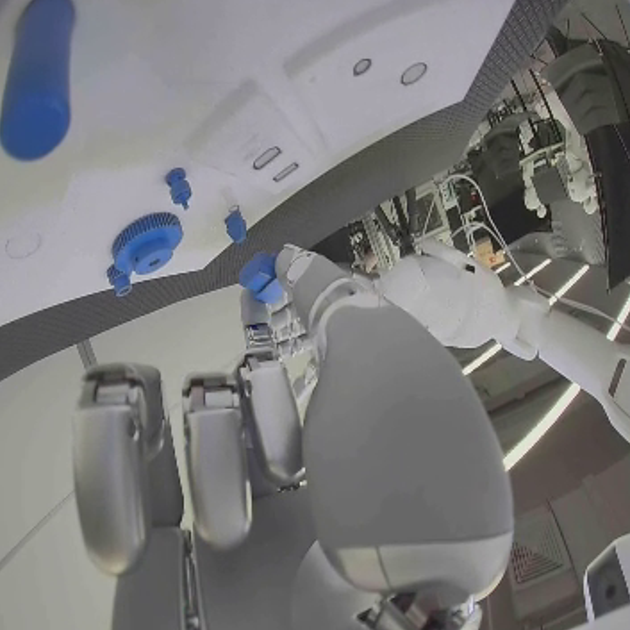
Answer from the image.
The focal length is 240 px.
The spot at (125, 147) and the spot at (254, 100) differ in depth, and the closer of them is the spot at (125, 147).
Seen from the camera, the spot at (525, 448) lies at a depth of 124.2cm.
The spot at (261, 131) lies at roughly 14.5cm from the camera.
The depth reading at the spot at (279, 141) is 16.4cm.
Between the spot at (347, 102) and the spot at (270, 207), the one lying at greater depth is the spot at (270, 207).
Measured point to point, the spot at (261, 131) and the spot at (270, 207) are 14.8cm apart.
